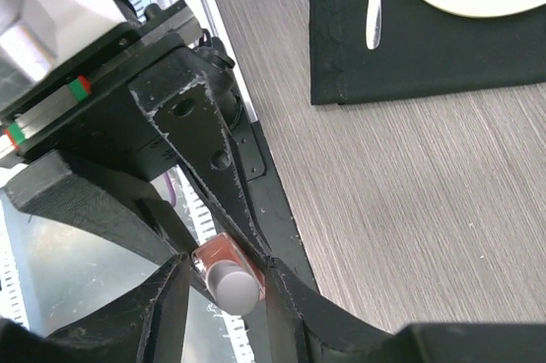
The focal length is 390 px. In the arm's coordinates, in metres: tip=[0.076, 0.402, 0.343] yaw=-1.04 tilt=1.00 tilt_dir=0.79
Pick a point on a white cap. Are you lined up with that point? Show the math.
White cap: at (232, 285)
Going straight down, the gripper lands at: (230, 261)
Error right in the image ≈ 0.008 m
Error up in the image ≈ -0.007 m
Image right, in the arm's axes = (cos(yaw), sin(yaw)) = (cos(-1.04), sin(-1.04)) = (0.506, -0.862)
Image up, in the arm's axes = (-sin(yaw), cos(yaw)) = (0.862, 0.506)
Move = error right × image right + error up × image up = 0.008 × (0.506, -0.862) + (-0.007) × (0.862, 0.506) = (-0.002, -0.010) m
Target = tip + move = (0.076, 0.402) + (-0.002, -0.010) = (0.074, 0.392) m
Length of the move = √((-0.002)² + (-0.010)²) = 0.010 m
Lined up (within 0.02 m)? 0.010 < 0.02, so yes
